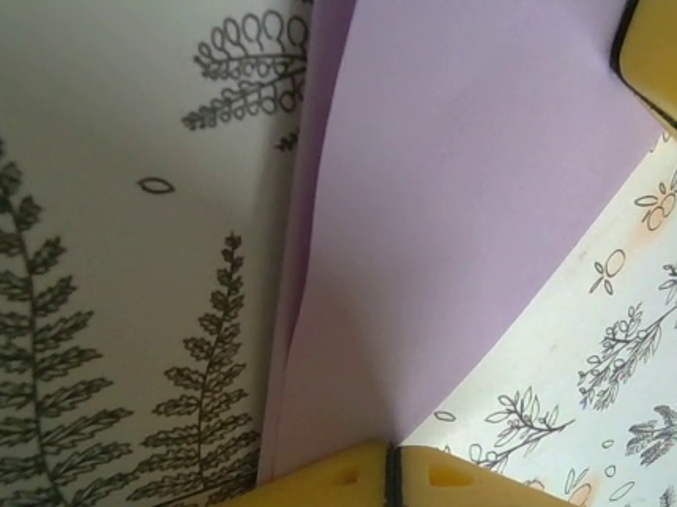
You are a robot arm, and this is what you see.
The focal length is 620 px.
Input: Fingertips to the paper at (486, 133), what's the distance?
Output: 53 mm
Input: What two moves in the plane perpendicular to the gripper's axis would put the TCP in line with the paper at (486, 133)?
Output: 12 mm right / 50 mm up
